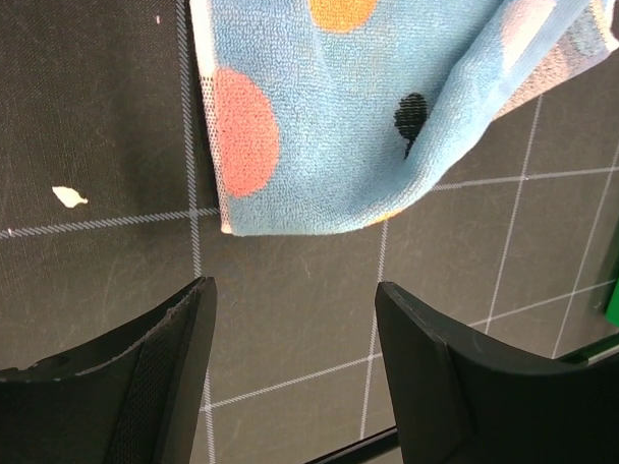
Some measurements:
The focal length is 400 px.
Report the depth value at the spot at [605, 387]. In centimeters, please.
4.3
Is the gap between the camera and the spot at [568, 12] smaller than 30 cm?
yes
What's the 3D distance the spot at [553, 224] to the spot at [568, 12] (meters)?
0.153
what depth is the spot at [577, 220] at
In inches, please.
12.3
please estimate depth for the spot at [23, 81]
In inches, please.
5.2
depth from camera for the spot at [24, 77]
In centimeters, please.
13.2
